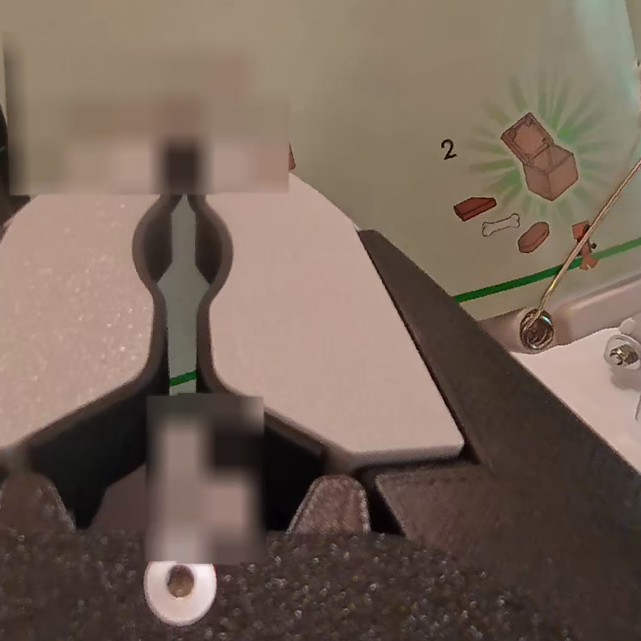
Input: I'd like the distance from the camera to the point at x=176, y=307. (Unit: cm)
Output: 15.8 centimetres or so.
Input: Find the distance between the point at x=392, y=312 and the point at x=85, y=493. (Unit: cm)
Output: About 4.6 centimetres, straight-line.
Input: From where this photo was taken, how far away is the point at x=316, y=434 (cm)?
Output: Somewhere near 7.1 centimetres.
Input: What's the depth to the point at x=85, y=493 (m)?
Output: Somewhere near 0.074 metres.
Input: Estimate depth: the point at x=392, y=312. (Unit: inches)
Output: Close to 3.4 inches.
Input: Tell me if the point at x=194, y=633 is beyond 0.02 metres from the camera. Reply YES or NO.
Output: YES.
